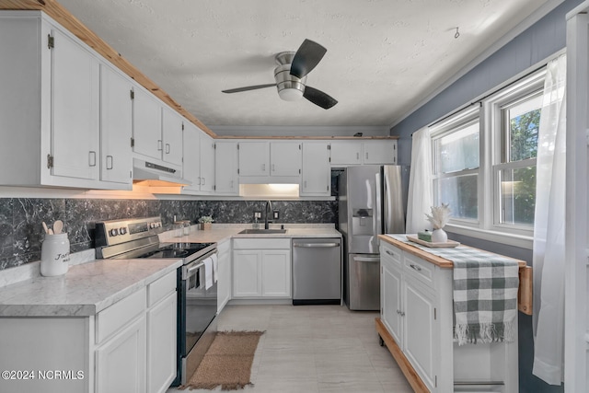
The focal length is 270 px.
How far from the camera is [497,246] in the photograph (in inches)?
78.2

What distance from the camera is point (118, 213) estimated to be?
2.35 meters

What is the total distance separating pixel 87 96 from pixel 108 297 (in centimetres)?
113

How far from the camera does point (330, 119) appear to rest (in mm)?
3910

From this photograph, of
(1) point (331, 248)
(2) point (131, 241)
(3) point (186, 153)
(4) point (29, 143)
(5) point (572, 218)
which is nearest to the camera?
(5) point (572, 218)

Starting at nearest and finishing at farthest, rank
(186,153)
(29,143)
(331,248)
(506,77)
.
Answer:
(29,143)
(506,77)
(186,153)
(331,248)

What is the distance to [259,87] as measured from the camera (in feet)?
7.13

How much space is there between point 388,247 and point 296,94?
5.04 ft

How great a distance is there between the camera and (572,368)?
1.05 meters

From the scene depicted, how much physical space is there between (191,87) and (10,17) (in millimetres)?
1601

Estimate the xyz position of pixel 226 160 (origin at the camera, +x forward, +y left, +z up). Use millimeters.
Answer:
(4008, 986, 523)

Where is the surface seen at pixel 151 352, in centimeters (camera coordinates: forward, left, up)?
(162, 84, -92)

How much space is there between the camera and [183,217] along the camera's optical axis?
364 cm

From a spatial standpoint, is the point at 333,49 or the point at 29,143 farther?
the point at 333,49

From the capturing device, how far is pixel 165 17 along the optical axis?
1729 millimetres

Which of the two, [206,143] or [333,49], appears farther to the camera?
[206,143]

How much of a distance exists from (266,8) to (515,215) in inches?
86.8

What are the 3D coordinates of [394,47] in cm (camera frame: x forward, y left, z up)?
(208, -76, 113)

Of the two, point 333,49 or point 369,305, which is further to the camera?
point 369,305

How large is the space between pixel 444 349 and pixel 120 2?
271 cm

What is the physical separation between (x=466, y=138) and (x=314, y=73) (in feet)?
5.07

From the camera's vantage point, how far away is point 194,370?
2.18 meters

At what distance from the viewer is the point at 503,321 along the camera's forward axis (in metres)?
1.54
